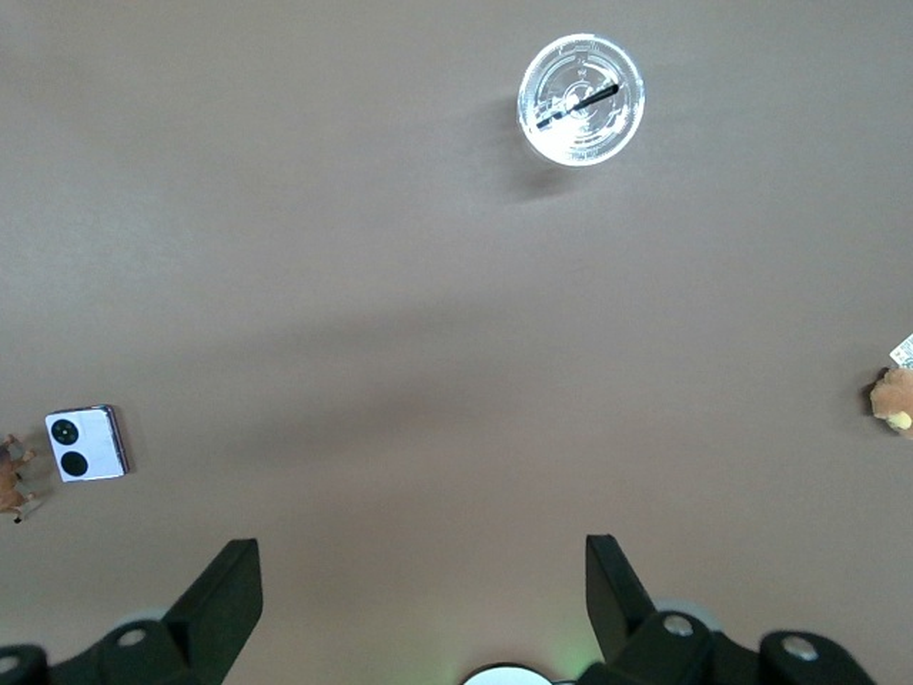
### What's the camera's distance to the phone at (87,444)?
Roughly 63.3 centimetres from the viewpoint.

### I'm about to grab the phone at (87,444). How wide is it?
Around 8.1 centimetres across.

